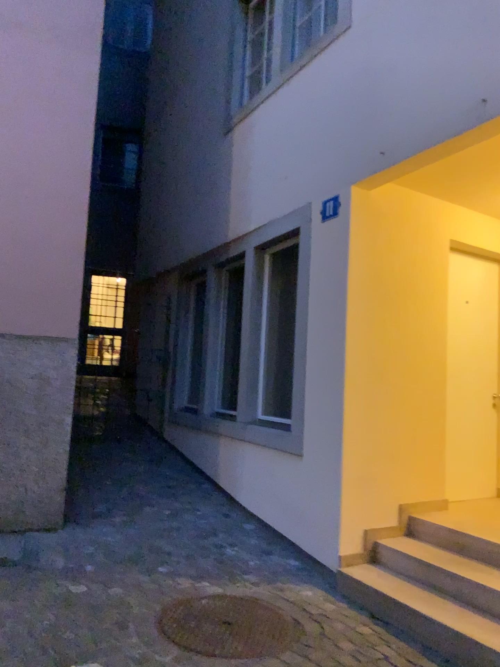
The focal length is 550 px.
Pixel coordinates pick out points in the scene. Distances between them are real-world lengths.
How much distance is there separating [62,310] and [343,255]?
85.7 inches

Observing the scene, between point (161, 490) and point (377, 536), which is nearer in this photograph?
point (377, 536)

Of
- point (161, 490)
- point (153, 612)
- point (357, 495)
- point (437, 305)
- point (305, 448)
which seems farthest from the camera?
point (161, 490)

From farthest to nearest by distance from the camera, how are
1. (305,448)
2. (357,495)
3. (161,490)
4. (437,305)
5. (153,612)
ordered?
1. (161,490)
2. (437,305)
3. (305,448)
4. (357,495)
5. (153,612)

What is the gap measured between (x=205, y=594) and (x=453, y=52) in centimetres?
327

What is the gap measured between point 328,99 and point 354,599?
3.31 meters

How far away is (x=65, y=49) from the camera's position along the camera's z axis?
14.6ft

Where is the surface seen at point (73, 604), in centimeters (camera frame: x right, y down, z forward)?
(-90, 142, 282)

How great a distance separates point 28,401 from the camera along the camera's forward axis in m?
4.11

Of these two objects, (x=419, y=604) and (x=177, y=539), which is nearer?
(x=419, y=604)

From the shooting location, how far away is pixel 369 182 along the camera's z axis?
12.1 ft

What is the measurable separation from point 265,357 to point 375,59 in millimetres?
2398

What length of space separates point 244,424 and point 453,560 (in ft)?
6.74

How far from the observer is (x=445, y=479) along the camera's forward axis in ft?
14.3

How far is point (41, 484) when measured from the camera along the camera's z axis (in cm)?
407

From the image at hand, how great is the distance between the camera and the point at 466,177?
369 centimetres

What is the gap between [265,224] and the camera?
4.70 meters

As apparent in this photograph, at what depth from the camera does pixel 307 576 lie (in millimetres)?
3479

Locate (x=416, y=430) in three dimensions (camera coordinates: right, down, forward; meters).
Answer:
(1.21, 0.75, 3.98)

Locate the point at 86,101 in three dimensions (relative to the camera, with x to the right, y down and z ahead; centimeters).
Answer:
(-131, -180, 443)

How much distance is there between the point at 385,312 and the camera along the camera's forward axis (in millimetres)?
3852

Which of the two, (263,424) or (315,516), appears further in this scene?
(263,424)

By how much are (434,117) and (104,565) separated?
3267mm
